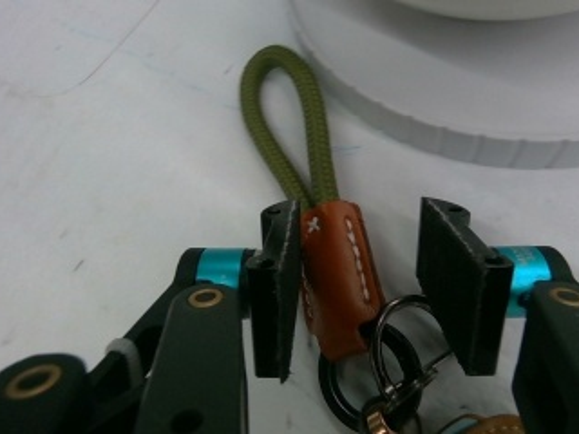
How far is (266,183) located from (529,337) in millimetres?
89

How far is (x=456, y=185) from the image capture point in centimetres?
11.3

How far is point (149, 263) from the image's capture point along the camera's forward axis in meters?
0.132

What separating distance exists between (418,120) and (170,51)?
0.353 feet

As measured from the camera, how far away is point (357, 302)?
9.7 cm

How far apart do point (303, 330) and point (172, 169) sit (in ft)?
0.244

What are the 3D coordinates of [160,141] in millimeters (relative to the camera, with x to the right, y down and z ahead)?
(-47, -28, 149)

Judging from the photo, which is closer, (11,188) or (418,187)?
(418,187)

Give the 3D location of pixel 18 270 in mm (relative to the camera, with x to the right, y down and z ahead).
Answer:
(-95, 19, 146)

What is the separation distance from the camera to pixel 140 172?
146 millimetres

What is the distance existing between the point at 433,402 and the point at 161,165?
0.378 ft

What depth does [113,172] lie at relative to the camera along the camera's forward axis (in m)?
0.149

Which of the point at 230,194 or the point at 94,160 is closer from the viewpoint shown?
the point at 230,194

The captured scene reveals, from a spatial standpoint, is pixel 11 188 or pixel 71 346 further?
pixel 11 188

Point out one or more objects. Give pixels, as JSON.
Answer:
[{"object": "olive cord keychain", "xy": [290, 127]}]

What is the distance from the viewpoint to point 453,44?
0.114 meters

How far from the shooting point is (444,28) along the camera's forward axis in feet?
0.381

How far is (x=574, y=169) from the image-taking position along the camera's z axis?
0.105 m
